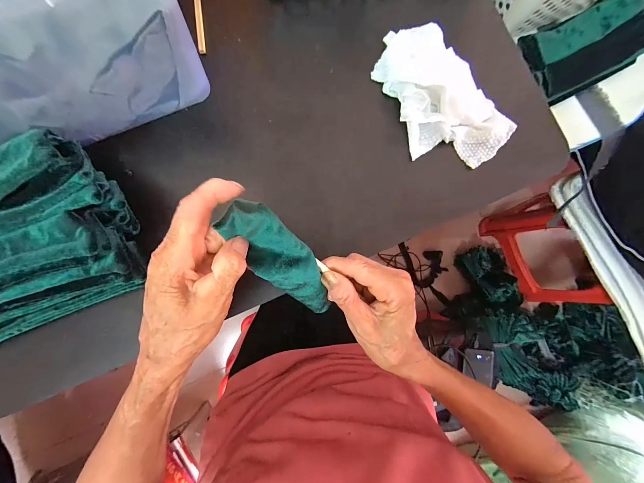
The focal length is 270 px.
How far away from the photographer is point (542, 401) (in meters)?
0.875

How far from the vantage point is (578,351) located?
0.944 m

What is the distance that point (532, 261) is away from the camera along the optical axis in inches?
45.77

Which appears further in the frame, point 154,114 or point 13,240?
point 154,114

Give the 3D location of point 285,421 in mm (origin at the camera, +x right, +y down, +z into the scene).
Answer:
(-42, 212, 316)

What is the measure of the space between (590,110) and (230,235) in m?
0.564

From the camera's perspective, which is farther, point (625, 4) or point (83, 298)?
point (625, 4)

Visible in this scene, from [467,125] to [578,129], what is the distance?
0.276 m

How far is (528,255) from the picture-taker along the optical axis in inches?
46.21

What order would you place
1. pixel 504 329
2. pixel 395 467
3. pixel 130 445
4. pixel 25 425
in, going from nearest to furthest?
pixel 130 445, pixel 395 467, pixel 504 329, pixel 25 425

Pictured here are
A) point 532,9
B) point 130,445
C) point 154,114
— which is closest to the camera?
point 130,445

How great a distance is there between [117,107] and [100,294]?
0.169m

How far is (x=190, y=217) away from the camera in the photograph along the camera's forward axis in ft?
0.595

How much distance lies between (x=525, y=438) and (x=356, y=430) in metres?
0.169

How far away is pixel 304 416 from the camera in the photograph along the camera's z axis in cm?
31.8

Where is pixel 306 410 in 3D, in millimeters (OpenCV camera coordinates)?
(-19, 203, 325)

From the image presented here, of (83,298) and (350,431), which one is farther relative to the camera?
(350,431)

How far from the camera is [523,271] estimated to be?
944 millimetres

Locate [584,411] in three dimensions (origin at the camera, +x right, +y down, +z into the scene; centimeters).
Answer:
(83.9, 54.4, 86.6)

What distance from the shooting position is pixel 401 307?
8.89 inches

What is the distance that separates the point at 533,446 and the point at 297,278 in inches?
11.57

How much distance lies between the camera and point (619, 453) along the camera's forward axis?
748 millimetres

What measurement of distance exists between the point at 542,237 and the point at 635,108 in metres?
0.795
